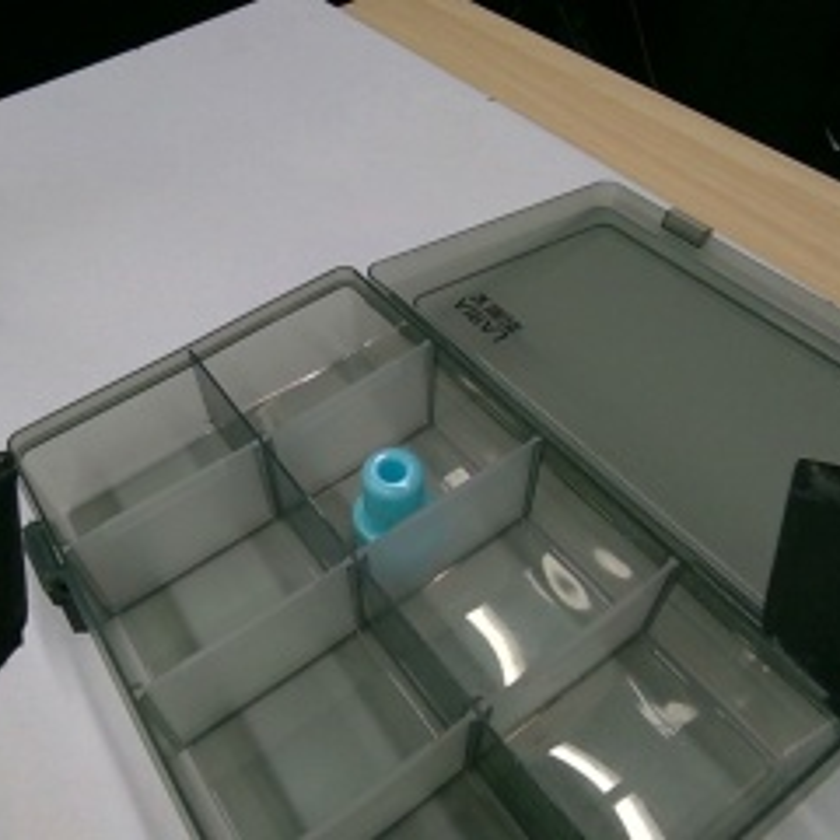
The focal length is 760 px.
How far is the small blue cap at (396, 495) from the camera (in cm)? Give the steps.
True size ≈ 1.9 cm
Opposite edges: (358, 495), (425, 495)
Size in pixels = 425 - 358 = 67 px
Distance from the camera = focal length × true size / size in pixels = 760 × 1.9 / 67 = 21.6 cm
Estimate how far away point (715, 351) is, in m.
0.273
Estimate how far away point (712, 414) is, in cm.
25.6
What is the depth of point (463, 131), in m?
0.388
